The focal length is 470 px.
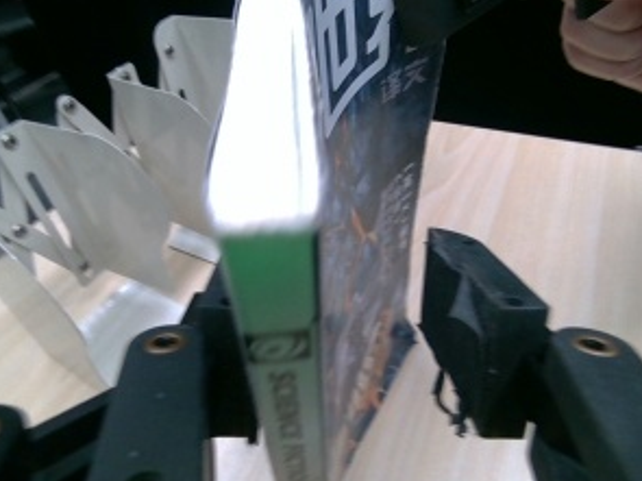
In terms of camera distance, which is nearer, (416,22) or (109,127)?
(416,22)

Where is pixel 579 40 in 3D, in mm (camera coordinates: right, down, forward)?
(115, -89, 213)

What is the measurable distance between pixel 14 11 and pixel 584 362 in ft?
7.435

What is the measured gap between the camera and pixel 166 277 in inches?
13.60

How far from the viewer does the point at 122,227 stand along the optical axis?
1.059 ft

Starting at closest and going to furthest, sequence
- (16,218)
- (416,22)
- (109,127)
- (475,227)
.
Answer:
(416,22) < (16,218) < (475,227) < (109,127)

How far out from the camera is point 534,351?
78 mm

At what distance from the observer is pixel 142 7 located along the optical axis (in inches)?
53.04

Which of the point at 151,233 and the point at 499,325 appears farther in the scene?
the point at 151,233

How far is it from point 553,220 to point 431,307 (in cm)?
34.5

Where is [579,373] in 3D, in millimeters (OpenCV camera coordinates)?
(36, 19, 66)

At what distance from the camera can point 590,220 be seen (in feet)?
1.313

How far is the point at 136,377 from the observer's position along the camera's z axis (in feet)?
0.209

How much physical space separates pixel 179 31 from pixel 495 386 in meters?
0.368

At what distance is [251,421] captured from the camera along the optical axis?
0.082 metres

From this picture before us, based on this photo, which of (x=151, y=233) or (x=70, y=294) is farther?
(x=70, y=294)

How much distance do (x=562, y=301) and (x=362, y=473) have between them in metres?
0.191

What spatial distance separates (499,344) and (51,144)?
30.3cm

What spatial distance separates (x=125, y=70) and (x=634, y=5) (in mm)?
308

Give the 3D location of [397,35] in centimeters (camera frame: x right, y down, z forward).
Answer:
(2.6, -6.9, 16.1)

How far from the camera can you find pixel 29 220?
337 millimetres

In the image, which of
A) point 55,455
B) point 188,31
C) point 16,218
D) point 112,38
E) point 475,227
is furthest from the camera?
point 112,38

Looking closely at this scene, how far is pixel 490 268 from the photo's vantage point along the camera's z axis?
0.091 meters
